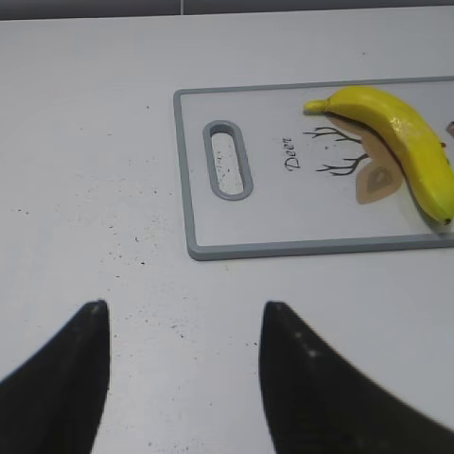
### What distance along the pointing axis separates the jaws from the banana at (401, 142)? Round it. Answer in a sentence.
Along the gripper's pointing direction, the banana at (401, 142) lies ahead of the fingertips by 32 centimetres.

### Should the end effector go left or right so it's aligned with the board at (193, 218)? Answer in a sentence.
For alignment with the board at (193, 218), the direction of travel is right.

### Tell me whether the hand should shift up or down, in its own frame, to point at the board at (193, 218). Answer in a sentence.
For pointing at the board at (193, 218), the required vertical shift in the gripper's frame is down.

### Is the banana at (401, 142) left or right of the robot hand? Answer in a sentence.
The lateral correction needed for the banana at (401, 142) is to the right.

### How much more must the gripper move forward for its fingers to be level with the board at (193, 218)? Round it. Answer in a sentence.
Depth-wise, along the approach, the board at (193, 218) lies in front of the fingers by 28 centimetres.

